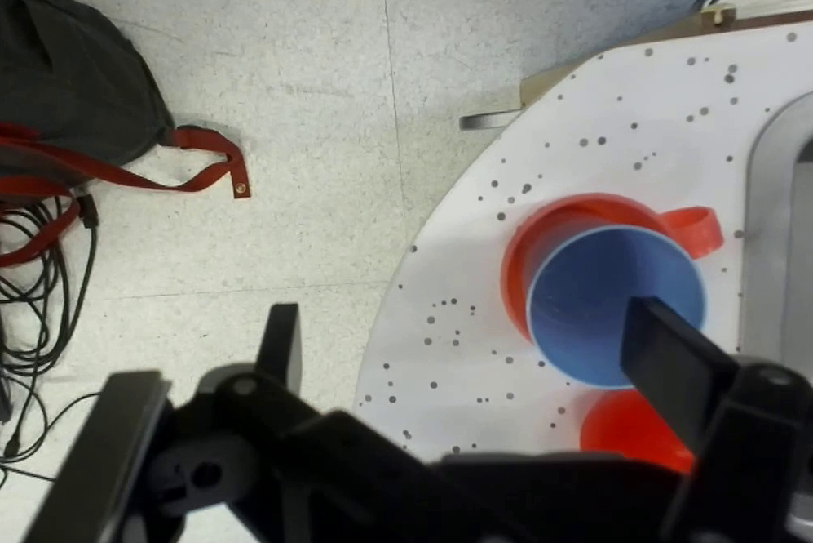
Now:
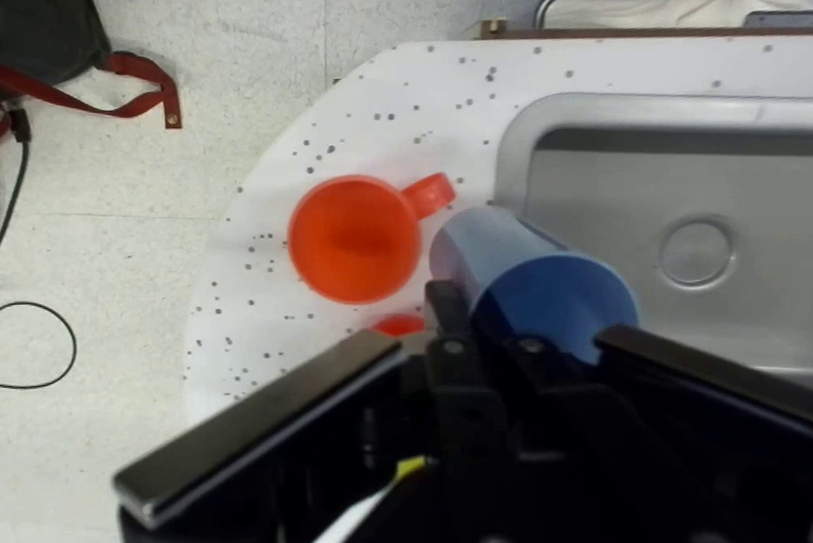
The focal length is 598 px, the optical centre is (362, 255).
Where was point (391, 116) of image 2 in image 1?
[601, 140]
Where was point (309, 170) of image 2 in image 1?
[500, 216]
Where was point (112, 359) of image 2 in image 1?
hidden
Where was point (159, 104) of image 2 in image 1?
[226, 175]
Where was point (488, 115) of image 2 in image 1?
[731, 124]
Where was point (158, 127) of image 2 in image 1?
[227, 198]
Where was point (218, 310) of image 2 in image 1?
[392, 398]
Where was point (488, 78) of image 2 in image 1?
[728, 79]
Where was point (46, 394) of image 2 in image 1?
hidden
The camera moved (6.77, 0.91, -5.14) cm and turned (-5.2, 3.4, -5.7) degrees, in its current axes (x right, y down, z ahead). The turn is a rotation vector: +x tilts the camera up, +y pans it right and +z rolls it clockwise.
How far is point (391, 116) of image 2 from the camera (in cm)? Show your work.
Same point in image 1: (601, 140)
Lens distortion: small
With the camera's turn undone = (601, 140) rotated by (5.2, -3.4, 5.7) degrees = (578, 109)
Parallax in x = 578 - 391 = 187 px
Pixels from centre = 578 - 362 = 216 px
Depth = (focal length * move right - pixels from centre * move ahead) / parallax = (598 * 6.77 - 216 * (-5.14)) / 187 = (4048.46 - (-1110.24)) / 187 = 5158.7 / 187 = 27.6 cm
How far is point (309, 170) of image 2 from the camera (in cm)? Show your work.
Same point in image 1: (500, 216)
Lens distortion: small
With the camera's turn undone = (500, 216) rotated by (5.2, -3.4, 5.7) degrees = (470, 174)
Parallax in x = 470 - 309 = 161 px
Pixels from centre = 470 - 362 = 108 px
Depth = (focal length * move right - pixels from centre * move ahead) / parallax = (598 * 6.77 - 108 * (-5.14)) / 161 = (4048.46 - (-555.12)) / 161 = 4603.58 / 161 = 28.6 cm
